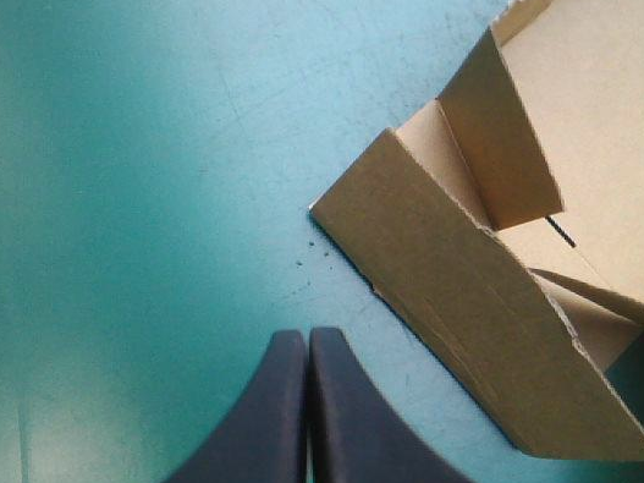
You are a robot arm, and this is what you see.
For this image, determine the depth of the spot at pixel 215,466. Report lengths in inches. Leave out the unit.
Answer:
2.9
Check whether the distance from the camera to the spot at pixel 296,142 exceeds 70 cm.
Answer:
No.
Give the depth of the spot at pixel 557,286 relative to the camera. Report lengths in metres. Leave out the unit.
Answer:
0.352
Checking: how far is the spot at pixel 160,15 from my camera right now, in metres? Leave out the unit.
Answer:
0.370
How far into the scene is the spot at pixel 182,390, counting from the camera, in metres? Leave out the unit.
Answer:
0.338
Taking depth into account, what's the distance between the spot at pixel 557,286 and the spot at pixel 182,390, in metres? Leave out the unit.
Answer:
0.219
